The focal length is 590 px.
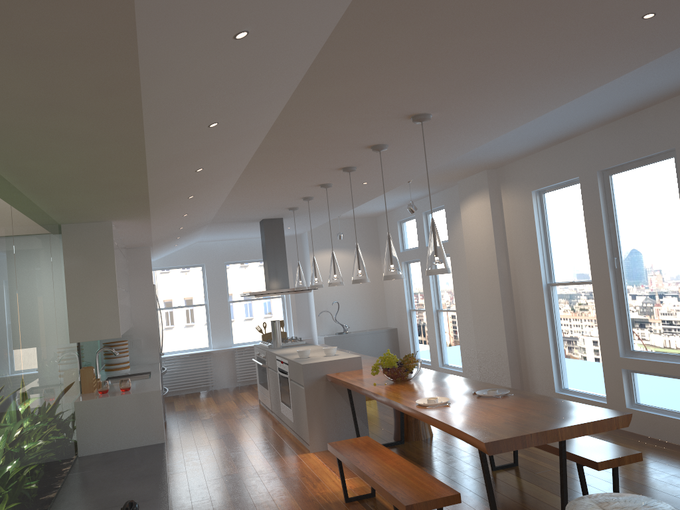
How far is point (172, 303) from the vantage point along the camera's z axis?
397 inches

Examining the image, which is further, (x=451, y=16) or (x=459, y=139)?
(x=459, y=139)

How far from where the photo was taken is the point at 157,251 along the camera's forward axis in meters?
8.33

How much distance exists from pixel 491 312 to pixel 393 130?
367 cm

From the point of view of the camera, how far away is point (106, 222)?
16.3 ft

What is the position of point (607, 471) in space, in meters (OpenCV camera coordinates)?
(1.94, 1.57, 4.26)

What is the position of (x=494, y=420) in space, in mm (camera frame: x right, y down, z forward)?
(851, 913, 3245)

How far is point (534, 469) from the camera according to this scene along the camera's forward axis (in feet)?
14.7

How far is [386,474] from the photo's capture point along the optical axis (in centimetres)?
350

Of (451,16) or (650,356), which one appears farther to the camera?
(650,356)

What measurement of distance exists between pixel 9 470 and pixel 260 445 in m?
3.48

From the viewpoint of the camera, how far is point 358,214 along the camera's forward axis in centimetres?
993

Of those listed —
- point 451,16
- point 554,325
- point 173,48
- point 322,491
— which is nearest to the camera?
point 173,48

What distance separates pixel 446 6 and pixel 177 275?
28.4 ft

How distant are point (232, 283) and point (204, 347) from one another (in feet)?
3.98

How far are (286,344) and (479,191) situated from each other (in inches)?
122

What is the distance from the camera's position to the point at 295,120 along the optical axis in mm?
3481

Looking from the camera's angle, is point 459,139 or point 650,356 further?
point 650,356

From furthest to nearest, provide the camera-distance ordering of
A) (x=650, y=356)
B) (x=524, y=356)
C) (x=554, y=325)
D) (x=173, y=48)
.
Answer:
1. (x=524, y=356)
2. (x=554, y=325)
3. (x=650, y=356)
4. (x=173, y=48)

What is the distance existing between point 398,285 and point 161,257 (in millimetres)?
3999

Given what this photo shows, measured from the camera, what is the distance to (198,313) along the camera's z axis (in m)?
10.2

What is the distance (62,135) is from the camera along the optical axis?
246 centimetres

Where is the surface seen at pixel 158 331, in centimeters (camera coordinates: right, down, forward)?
(-233, 97, 755)
